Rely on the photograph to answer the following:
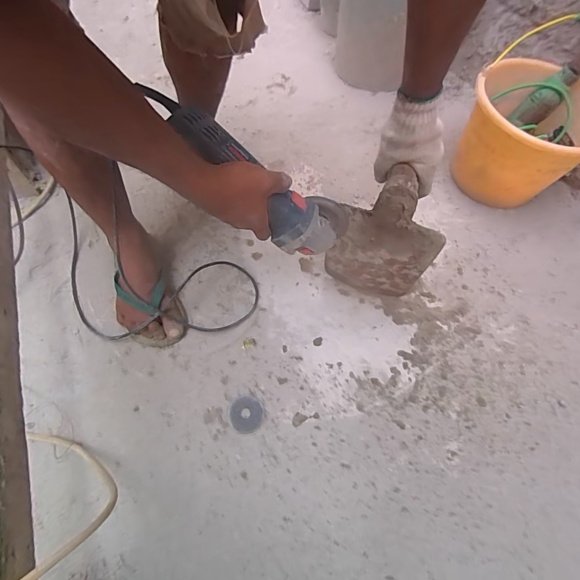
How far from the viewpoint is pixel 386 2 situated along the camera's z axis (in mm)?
847

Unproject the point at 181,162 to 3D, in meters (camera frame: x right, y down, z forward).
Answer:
(-0.106, -0.125, 0.339)

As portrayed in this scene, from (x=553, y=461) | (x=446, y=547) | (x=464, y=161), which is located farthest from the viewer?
(x=464, y=161)

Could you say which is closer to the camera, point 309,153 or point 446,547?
point 446,547

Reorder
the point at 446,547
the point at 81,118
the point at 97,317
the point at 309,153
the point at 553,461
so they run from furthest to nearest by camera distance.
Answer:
the point at 309,153 → the point at 97,317 → the point at 553,461 → the point at 446,547 → the point at 81,118

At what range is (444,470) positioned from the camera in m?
0.54

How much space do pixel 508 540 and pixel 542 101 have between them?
83.0cm

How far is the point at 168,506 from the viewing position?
0.52 m

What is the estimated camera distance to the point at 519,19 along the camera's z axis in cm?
83.5

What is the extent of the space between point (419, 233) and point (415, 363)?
25.3cm

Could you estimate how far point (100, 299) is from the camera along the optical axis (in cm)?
68.4

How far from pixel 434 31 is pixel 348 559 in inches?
26.43

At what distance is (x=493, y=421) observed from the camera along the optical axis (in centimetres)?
57.2

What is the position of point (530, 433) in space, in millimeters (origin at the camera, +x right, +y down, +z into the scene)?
(393, 234, 563)

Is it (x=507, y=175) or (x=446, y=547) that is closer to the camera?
(x=446, y=547)

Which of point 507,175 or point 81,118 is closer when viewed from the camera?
point 81,118

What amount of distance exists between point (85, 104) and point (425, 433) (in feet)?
2.03

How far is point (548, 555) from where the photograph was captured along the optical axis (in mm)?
482

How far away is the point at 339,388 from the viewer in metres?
0.60

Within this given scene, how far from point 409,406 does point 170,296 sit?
1.536 ft

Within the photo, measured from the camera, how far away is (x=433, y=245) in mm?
507

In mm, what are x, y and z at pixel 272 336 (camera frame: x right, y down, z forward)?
(-33, 87, 643)

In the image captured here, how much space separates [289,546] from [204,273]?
0.49 metres
